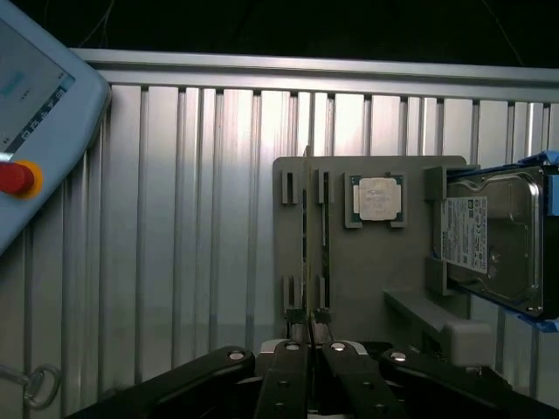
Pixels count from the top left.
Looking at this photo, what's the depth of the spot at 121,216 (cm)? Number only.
36.4
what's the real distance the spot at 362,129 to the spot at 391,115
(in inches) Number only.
1.4
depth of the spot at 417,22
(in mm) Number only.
1201
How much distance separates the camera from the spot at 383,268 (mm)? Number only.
363
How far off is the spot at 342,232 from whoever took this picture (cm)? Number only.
36.1
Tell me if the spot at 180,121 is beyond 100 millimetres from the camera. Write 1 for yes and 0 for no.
1
